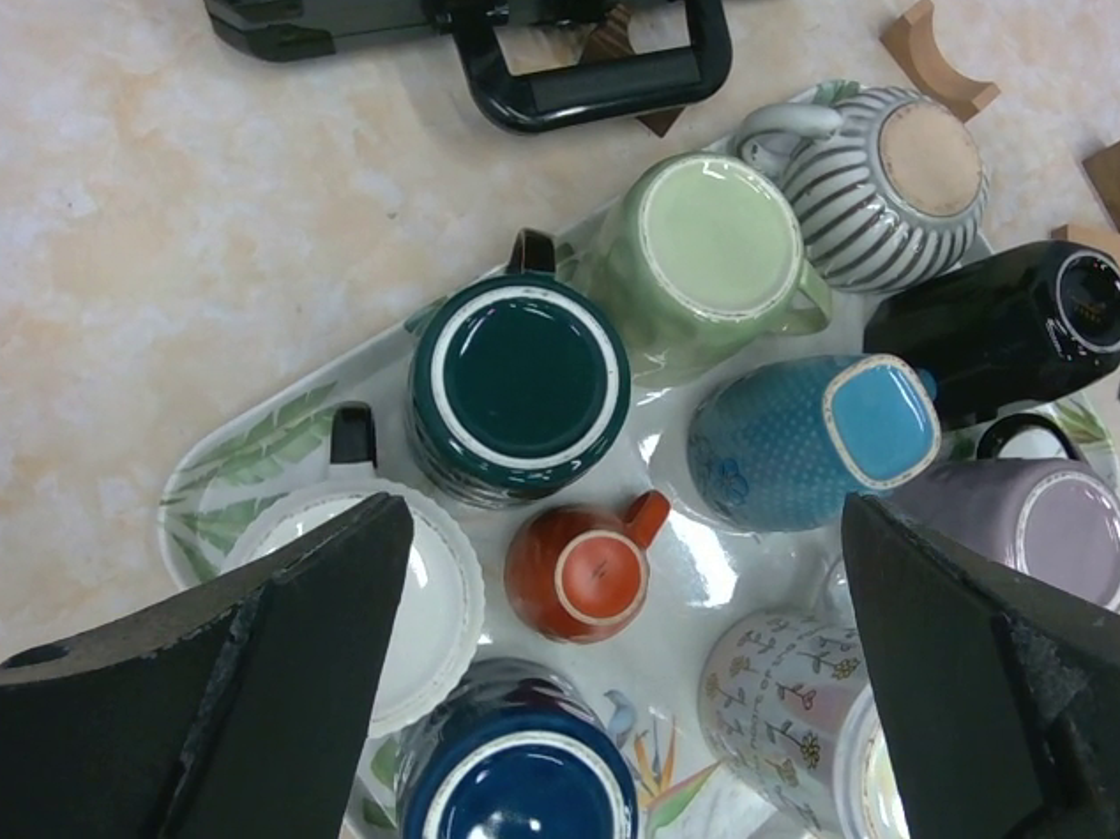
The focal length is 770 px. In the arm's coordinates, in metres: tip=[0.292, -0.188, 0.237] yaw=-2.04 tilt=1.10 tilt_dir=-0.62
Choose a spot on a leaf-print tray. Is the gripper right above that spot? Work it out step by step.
Leaf-print tray: pixel (726, 573)
Where the gripper would land: (490, 552)
Offset right in the picture ~ 0.118 m
Offset up in the picture ~ -0.009 m
Picture right, in the arm's axes = (cos(yaw), sin(yaw)) = (cos(-2.04), sin(-2.04)) = (-0.452, -0.892)
Picture up, in the arm's axes = (-sin(yaw), cos(yaw)) = (0.892, -0.452)
Move = offset right * picture right + offset up * picture up = 0.118 * (-0.452, -0.892) + (-0.009) * (0.892, -0.452) = (-0.061, -0.101) m
Goal = tip + move = (0.292, -0.188) + (-0.061, -0.101) = (0.231, -0.289) m
Length of the move = sqrt((-0.061)**2 + (-0.101)**2) = 0.118 m
Lined up (within 0.02 m)? 0.118 >= 0.02, so no
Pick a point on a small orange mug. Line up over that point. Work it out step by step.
Small orange mug: pixel (575, 560)
Where the gripper would land: (490, 552)
Offset right in the picture ~ 0.027 m
Offset up in the picture ~ -0.005 m
Picture right, in the arm's axes = (cos(yaw), sin(yaw)) = (cos(-2.04), sin(-2.04)) = (-0.452, -0.892)
Picture up, in the arm's axes = (-sin(yaw), cos(yaw)) = (0.892, -0.452)
Move = offset right * picture right + offset up * picture up = 0.027 * (-0.452, -0.892) + (-0.005) * (0.892, -0.452) = (-0.017, -0.022) m
Goal = tip + move = (0.292, -0.188) + (-0.017, -0.022) = (0.275, -0.210) m
Length of the move = sqrt((-0.017)**2 + (-0.022)**2) = 0.028 m
Lined up to begin with (within 0.02 m)? 0.028 >= 0.02, so no
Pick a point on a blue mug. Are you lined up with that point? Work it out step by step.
Blue mug: pixel (815, 431)
Where the gripper would land: (490, 552)
Offset right in the picture ~ 0.110 m
Offset up in the picture ~ 0.044 m
Picture right, in the arm's axes = (cos(yaw), sin(yaw)) = (cos(-2.04), sin(-2.04)) = (-0.452, -0.892)
Picture up, in the arm's axes = (-sin(yaw), cos(yaw)) = (0.892, -0.452)
Move = offset right * picture right + offset up * picture up = 0.110 * (-0.452, -0.892) + 0.044 * (0.892, -0.452) = (-0.010, -0.118) m
Goal = tip + move = (0.292, -0.188) + (-0.010, -0.118) = (0.282, -0.306) m
Length of the move = sqrt((-0.010)**2 + (-0.118)**2) = 0.118 m
Lined up (within 0.02 m)? 0.118 >= 0.02, so no
